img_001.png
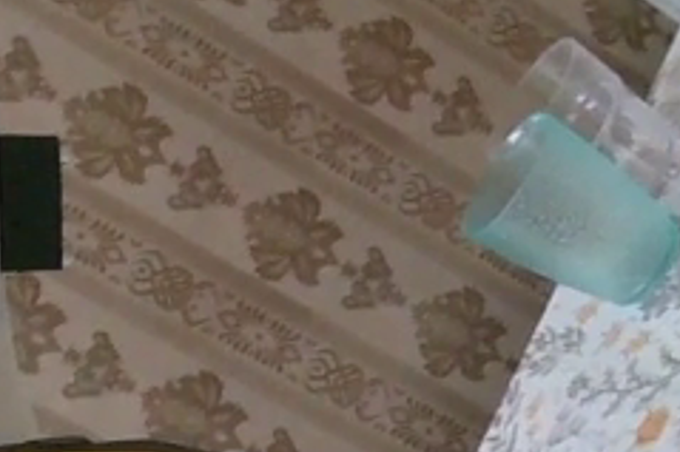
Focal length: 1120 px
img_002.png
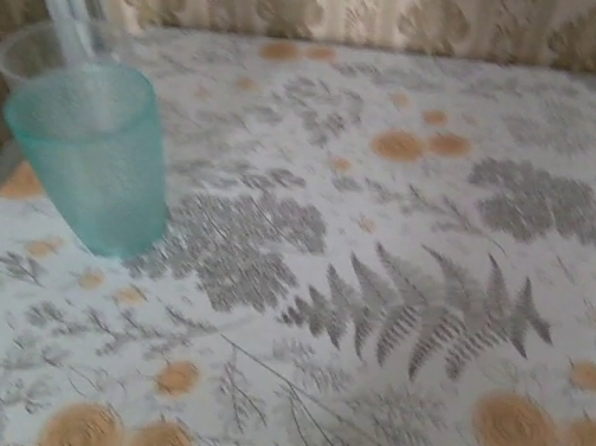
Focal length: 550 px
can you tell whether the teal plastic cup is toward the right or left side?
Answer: Left
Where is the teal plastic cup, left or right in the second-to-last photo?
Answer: Right
